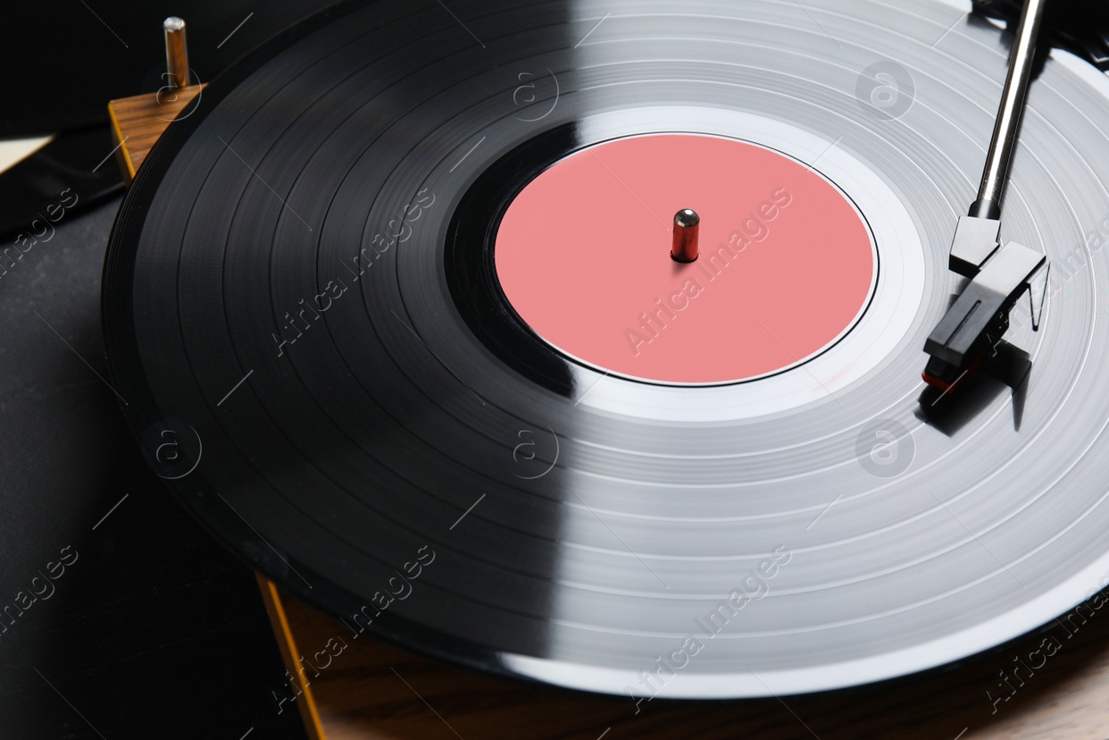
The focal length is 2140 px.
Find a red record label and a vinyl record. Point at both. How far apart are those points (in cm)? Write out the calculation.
Red record label: pixel (697, 305), depth ≈ 56.6 cm
Vinyl record: pixel (773, 386), depth ≈ 54.1 cm
Offset across the image ≈ 2.8 cm
Depth offset = 56.6 - 54.1 = 2.5 cm
Straight-line distance = sqrt(offset across the image^2 + depth offset^2) = sqrt(2.8^2 + 2.5^2) = 3.8 cm
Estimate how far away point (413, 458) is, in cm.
51.2
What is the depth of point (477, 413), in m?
0.524
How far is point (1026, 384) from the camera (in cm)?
53.1
